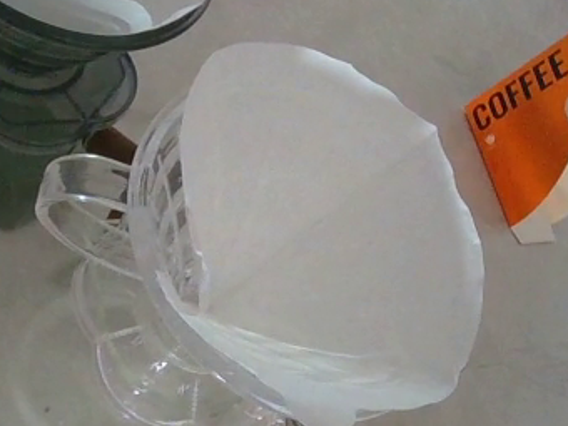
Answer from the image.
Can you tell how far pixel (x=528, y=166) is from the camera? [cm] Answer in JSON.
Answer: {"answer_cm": 53.3}
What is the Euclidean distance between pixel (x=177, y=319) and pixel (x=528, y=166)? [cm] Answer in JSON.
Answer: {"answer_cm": 44.5}
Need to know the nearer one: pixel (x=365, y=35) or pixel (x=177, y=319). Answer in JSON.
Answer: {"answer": "pixel (x=177, y=319)"}
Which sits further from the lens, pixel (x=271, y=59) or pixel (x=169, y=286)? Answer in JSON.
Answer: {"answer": "pixel (x=271, y=59)"}
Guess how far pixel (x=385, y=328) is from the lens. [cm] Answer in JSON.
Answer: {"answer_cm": 18.1}
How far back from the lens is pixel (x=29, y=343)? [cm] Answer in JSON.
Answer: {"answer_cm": 31.0}
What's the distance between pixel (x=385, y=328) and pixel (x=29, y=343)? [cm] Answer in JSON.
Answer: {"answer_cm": 20.3}
